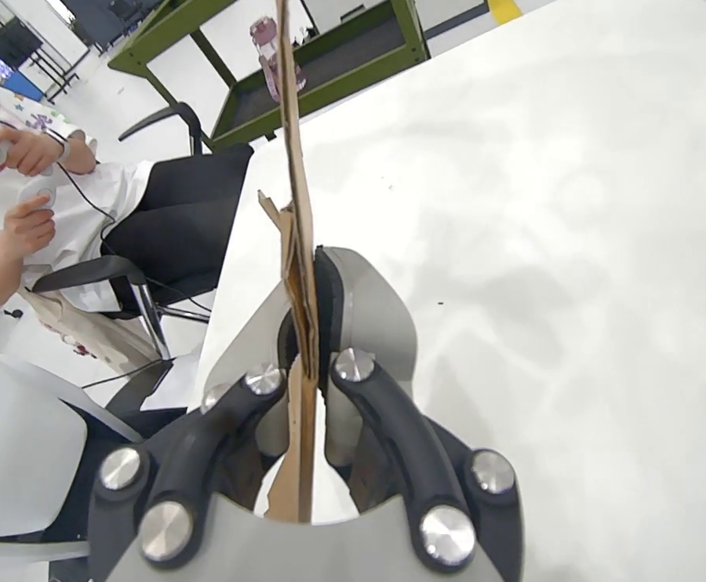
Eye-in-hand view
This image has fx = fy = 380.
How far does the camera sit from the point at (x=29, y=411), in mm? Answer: Roughly 400 millimetres.
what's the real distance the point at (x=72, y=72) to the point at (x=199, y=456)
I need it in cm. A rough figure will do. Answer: Roughly 535 centimetres.
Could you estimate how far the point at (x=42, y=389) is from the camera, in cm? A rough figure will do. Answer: Roughly 44 centimetres from the viewpoint.
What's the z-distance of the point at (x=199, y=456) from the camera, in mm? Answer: Estimated at 67 millimetres.
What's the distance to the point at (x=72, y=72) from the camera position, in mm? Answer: I'd say 3674 millimetres.
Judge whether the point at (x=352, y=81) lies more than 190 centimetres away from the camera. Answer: No.
